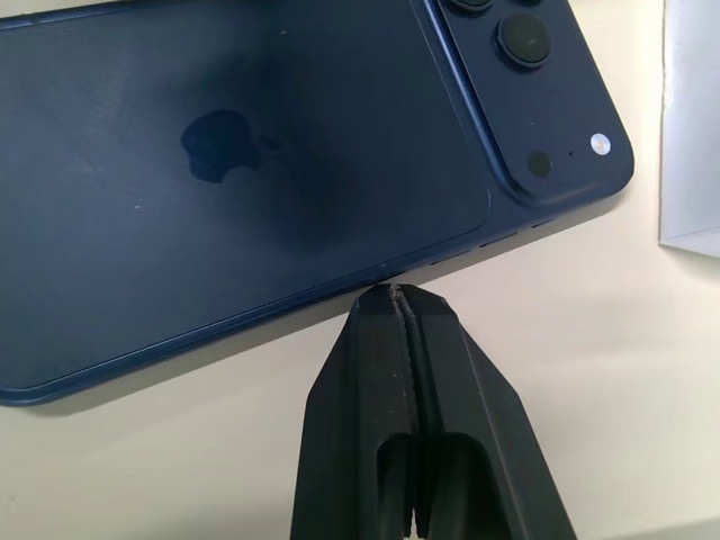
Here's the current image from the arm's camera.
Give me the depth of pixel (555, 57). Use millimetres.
112 mm
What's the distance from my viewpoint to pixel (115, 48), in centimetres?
9.0 cm
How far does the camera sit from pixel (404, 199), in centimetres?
9.7 cm
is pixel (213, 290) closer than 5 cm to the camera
nope
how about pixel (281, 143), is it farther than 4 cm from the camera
yep
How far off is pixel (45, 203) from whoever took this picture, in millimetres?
84 mm
